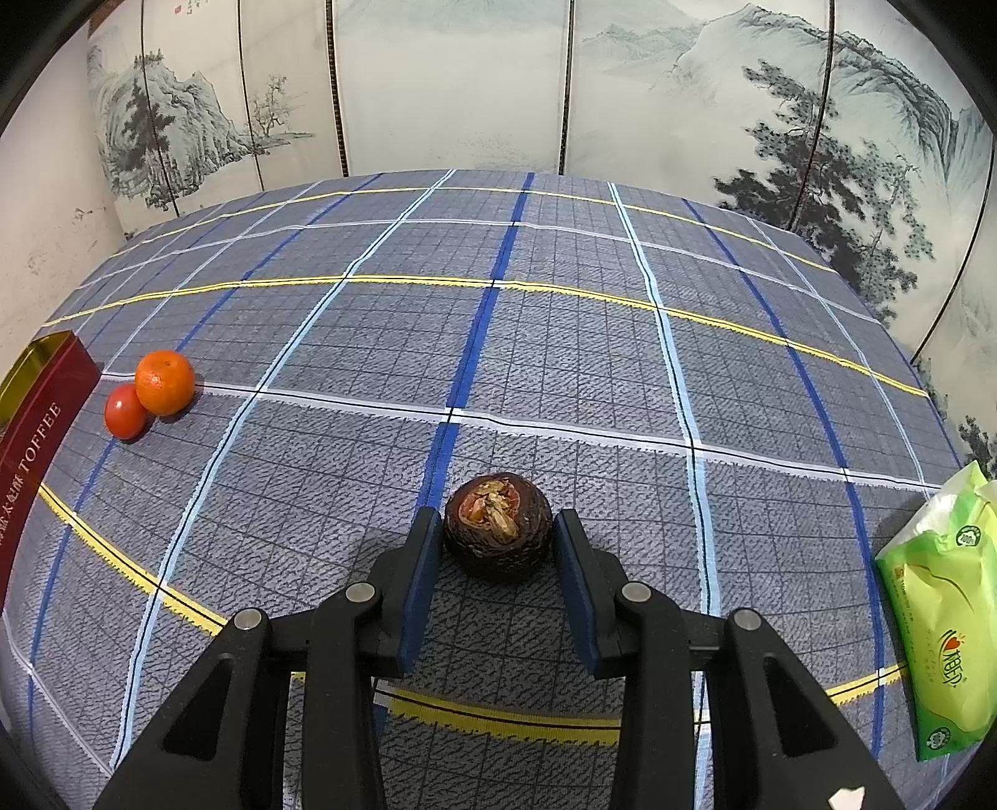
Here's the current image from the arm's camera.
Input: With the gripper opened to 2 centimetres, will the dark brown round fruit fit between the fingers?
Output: nope
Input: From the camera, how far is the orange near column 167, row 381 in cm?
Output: about 14.3 centimetres
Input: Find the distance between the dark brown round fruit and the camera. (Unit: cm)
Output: about 10.5 centimetres
